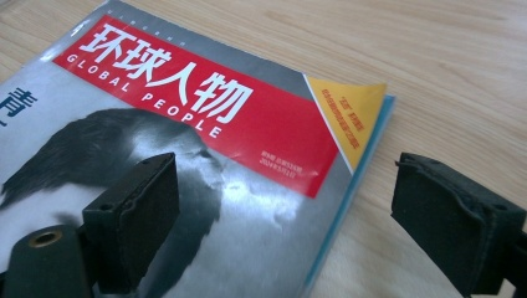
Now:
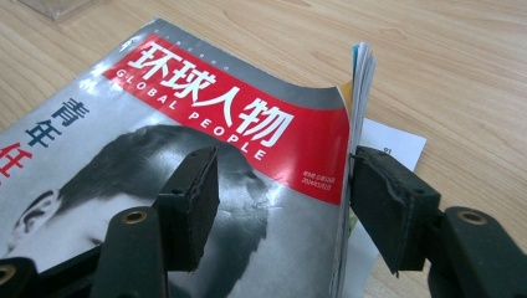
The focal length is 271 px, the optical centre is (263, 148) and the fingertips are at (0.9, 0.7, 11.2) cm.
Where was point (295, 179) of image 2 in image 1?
[252, 159]
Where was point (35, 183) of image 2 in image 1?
out of view
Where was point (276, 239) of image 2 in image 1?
[230, 221]
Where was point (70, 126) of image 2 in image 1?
[16, 116]
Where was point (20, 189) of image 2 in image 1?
out of view
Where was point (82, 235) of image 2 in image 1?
[25, 229]
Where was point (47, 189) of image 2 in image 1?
out of view
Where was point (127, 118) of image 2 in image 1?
[77, 104]
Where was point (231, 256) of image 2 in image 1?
[181, 243]
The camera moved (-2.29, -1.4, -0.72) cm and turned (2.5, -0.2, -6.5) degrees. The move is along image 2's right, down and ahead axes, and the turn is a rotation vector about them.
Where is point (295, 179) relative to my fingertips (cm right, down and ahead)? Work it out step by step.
In image 1: (252, 159)
Lens distortion: small
Corrected for the turn = (252, 159) rotated by (-2.5, 0.2, 6.5) degrees = (251, 170)
Shift in x = 251 - 295 = -44 px
Pixels from centre = 251 - 263 = -12 px
Depth = (focal length * move right - pixels from centre * move ahead) / shift = (271 * (-2.29) - (-12) * (-0.72)) / (-44) = (-620.59 - 8.64) / (-44) = -629.23 / (-44) = 14.3 cm
Right of the camera = (x - centre x) * depth / focal length = (295 - 263) * 14.3 / 271 = 1.7 cm
Down from the camera = (y - centre y) * depth / focal length = (179 - 148) * 14.3 / 271 = 1.6 cm
From the fingertips = (right, down, depth) - fingertips = (1.7, 1.6, 14.3) - (0.9, 0.7, 11.2) = (0.8, 0.9, 3.1) cm
Would the fingertips close on that exact spot? no
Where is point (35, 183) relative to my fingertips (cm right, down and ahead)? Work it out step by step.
In image 1: out of view, so can't triangulate
Estimated depth ~ 14.4 cm
Right of the camera = (x - centre x) * depth / focal length = (35 - 263) * 14.4 / 271 = -12.1 cm
Down from the camera = (y - centre y) * depth / focal length = (183 - 148) * 14.4 / 271 = 1.9 cm
From the fingertips = (right, down, depth) - fingertips = (-12.1, 1.9, 14.4) - (0.9, 0.7, 11.2) = (-13.0, 1.2, 3.2) cm
Would the fingertips close on that exact spot? no
